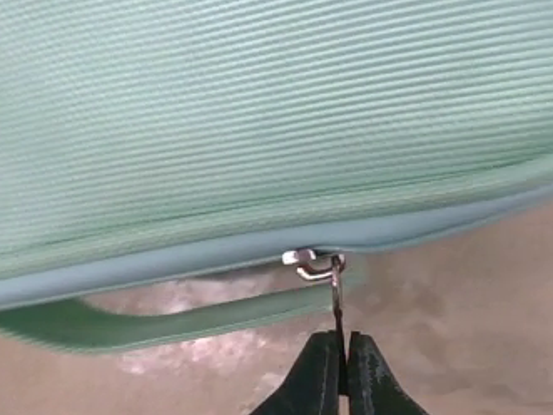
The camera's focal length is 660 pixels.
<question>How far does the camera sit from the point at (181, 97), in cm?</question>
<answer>12.2 centimeters</answer>
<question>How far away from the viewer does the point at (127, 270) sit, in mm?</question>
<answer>129 millimeters</answer>
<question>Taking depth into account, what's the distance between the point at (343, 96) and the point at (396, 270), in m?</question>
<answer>0.103 meters</answer>
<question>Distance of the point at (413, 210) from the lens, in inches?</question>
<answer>4.3 inches</answer>
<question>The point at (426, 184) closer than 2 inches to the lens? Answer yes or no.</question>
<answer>no</answer>
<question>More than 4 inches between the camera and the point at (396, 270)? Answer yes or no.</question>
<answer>yes</answer>
